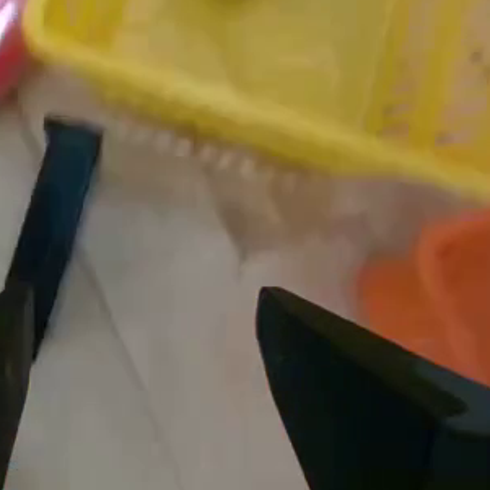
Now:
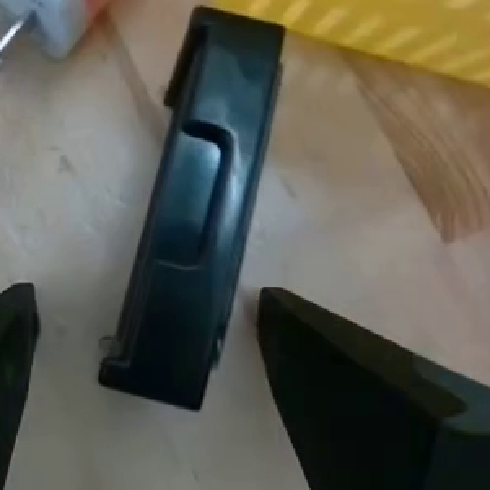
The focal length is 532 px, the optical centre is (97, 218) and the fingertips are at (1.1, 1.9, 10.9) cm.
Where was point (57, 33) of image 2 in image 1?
out of view
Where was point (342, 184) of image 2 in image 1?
[172, 217]
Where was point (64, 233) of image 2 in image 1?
out of view
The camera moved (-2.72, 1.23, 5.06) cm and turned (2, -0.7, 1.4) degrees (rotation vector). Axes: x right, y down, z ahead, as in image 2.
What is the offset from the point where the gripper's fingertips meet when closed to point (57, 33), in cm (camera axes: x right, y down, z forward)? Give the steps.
Same point in image 1: out of view, so can't triangulate
Depth by eye ≈ 10.2 cm
Right of the camera = (x - centre x) · depth / focal length = (57 - 97) · 10.2 / 532 = -0.8 cm
Down from the camera = (y - centre y) · depth / focal length = (33 - 218) · 10.2 / 532 = -3.5 cm
Offset = (right, down, depth) - fingertips = (-0.8, -3.5, 10.2) - (1.1, 1.9, 10.9) = (-1.9, -5.4, -0.7) cm
Between the fingers? no
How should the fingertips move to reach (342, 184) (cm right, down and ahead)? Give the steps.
Same point in image 1: (172, 217)
Lens distortion: small
With the camera's turn undone = (172, 217) rotated by (-2, 0.7, -1.4) degrees = (179, 234)
Shift in x = 179 - 342 = -163 px
Pixels from centre = 179 - 97 = 82 px
Depth = (focal length · move right - pixels from centre · move ahead) / shift = (532 · (-2.72) - 82 · 5.06) / (-163) = (-1447.04 - 414.92) / (-163) = -1861.96 / (-163) = 11.4 cm
Right of the camera = (x - centre x) · depth / focal length = (342 - 97) · 11.4 / 532 = 5.2 cm
Down from the camera = (y - centre y) · depth / focal length = (184 - 218) · 11.4 / 532 = -0.7 cm
Offset = (right, down, depth) - fingertips = (5.2, -0.7, 11.4) - (1.1, 1.9, 10.9) = (4.1, -2.6, 0.5) cm
Between the fingers? no
